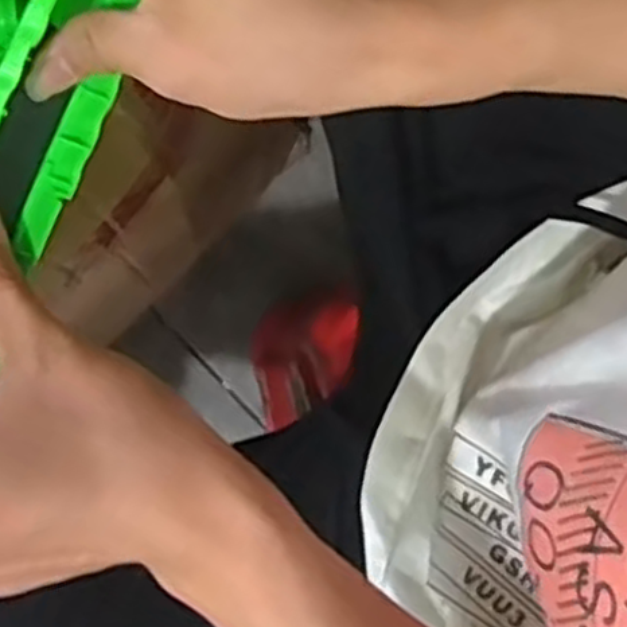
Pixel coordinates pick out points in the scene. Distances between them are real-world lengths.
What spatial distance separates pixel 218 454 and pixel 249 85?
0.118m

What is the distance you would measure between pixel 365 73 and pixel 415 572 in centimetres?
24.3

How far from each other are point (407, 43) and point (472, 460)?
201mm

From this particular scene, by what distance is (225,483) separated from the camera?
0.304 meters

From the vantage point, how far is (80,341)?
0.989 feet

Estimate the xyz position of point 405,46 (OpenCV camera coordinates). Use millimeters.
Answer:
(28, -81, 280)

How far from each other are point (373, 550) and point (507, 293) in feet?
0.476

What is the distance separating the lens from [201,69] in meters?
0.281

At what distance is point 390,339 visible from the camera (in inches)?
19.51

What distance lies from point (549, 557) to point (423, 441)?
0.130m

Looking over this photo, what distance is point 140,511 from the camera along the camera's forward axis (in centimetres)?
29.6

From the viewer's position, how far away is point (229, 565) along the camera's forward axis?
1.004 ft

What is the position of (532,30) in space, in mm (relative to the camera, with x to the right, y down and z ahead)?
(67, -88, 288)

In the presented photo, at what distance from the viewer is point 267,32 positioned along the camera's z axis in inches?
10.58

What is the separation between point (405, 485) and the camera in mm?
458

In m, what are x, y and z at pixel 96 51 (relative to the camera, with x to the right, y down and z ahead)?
(-0.071, -0.086, 0.299)

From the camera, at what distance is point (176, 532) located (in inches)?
11.88

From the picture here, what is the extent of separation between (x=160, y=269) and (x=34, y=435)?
24.41 inches
